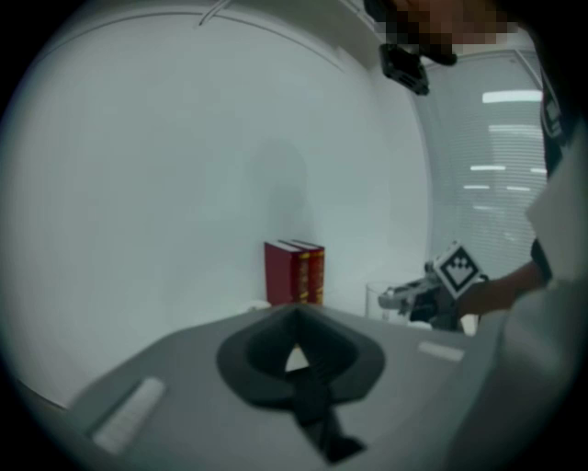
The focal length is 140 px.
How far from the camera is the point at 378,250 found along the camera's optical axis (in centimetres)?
84.7

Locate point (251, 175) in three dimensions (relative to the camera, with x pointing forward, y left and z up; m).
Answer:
(0.384, 0.131, 0.181)

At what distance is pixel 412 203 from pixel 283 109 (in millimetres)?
949

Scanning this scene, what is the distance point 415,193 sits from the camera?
739 mm

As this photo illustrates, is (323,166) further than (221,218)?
Yes

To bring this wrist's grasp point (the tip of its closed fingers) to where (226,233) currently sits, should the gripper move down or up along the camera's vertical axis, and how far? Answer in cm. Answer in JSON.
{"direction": "up", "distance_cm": 6.1}

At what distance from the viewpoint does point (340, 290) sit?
63.7 cm

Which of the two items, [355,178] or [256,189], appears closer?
[256,189]

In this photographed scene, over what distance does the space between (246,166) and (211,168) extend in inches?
3.95

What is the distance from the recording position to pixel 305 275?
0.31 meters

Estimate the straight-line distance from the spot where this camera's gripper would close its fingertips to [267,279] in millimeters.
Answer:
336

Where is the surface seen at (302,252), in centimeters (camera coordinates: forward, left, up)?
(30.4, -1.7, -3.7)

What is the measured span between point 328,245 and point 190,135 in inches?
24.18

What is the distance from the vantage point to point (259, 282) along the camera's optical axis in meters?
0.43

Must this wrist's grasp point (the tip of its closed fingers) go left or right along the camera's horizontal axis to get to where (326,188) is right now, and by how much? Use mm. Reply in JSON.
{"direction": "right", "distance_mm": 122}

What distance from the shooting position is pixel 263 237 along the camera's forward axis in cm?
42.6

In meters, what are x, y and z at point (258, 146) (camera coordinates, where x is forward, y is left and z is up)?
(0.383, 0.115, 0.279)

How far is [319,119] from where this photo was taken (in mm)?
495

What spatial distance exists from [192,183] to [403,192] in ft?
3.80

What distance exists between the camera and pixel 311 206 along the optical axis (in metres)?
0.52

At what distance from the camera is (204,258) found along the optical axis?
1.106ft

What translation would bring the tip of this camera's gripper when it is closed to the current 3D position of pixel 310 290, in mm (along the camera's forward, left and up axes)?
(213, -30, -79)

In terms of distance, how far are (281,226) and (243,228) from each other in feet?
0.42

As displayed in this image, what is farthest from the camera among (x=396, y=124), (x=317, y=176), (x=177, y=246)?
(x=396, y=124)

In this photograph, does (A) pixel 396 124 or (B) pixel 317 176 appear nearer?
(B) pixel 317 176

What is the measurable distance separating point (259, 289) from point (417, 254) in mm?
1000

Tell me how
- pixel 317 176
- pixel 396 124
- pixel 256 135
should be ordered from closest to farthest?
pixel 256 135 → pixel 317 176 → pixel 396 124
